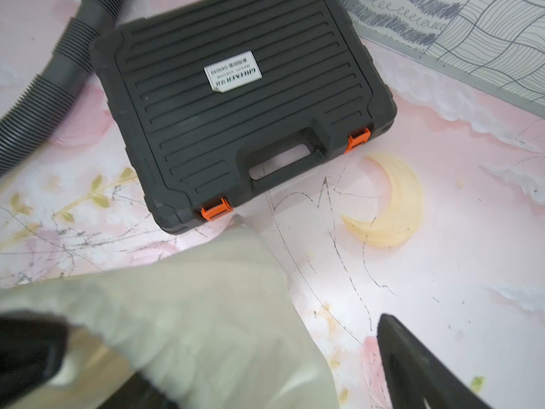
**Question:** Compared with the point at 265,125, is the point at 80,233 farther from the camera?
A. No B. Yes
**Answer:** B.

**Question:** Compared with the point at 107,115, is the point at 336,81 farther from the camera?
A. No B. Yes
**Answer:** A.

**Question:** If I'm looking through this camera, how far away is the point at 435,349?
A. 61 in B. 14 in C. 29 in
**Answer:** B.

**Question:** Please tell me the depth of the point at 176,44 as seen from the camera.
A. 13 in B. 5 in C. 8 in D. 3 in
**Answer:** A.

